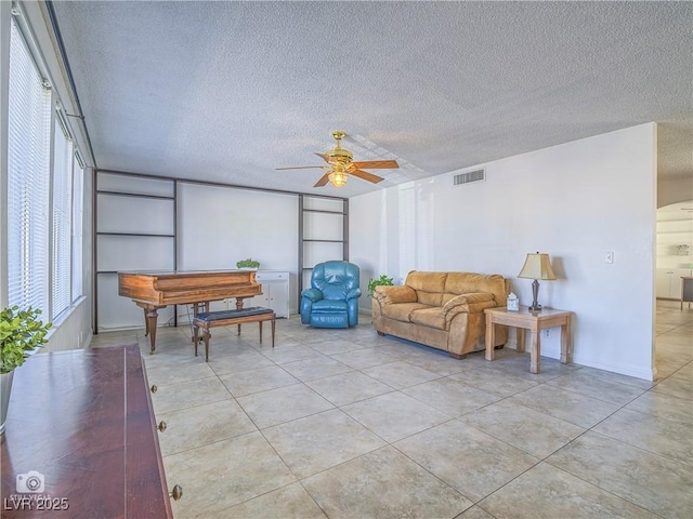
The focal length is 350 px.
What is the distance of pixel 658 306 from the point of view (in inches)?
315

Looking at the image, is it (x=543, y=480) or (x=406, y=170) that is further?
(x=406, y=170)

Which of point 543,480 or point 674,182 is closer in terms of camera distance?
point 543,480

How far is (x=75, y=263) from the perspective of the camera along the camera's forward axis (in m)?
4.13

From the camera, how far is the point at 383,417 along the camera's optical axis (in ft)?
8.61

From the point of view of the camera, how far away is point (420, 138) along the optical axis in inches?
154

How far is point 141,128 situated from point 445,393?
155 inches

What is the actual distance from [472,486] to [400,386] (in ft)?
4.57

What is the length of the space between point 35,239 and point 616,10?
3.53 metres

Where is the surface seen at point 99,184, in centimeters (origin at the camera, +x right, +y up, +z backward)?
(-372, 113, -533)

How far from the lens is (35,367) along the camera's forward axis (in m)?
1.45

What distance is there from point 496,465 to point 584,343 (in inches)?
103

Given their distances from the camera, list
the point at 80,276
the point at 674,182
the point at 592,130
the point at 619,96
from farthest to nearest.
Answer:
the point at 674,182
the point at 80,276
the point at 592,130
the point at 619,96

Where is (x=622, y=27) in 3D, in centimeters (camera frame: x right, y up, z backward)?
(157, 132, -201)

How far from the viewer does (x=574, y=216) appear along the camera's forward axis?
159 inches

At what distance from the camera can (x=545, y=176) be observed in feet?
14.0

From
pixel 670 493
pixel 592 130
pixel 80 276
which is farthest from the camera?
pixel 80 276

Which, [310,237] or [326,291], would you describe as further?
[310,237]

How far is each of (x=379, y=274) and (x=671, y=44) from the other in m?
5.28

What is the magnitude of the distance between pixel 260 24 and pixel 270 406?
2.63 m

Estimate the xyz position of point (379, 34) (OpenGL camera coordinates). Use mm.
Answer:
(194, 1324, -2076)

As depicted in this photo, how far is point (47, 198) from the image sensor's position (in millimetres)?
2389

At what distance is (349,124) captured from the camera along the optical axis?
3.46 m
